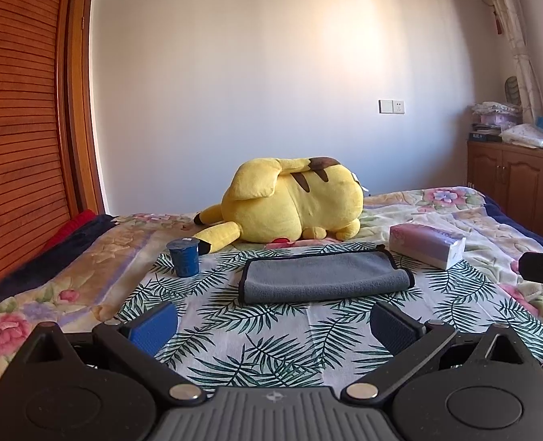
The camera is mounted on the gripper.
Depth comparison of pixel [273, 79] and pixel [65, 266]: the farther is pixel [273, 79].
Along the camera's viewing axis, pixel [218, 404] is 5 cm out.
Seen from the camera, pixel [451, 29] lies at a depth of 147 cm.
Of pixel [514, 196] and pixel [478, 159], the one with the larger depth is pixel [478, 159].
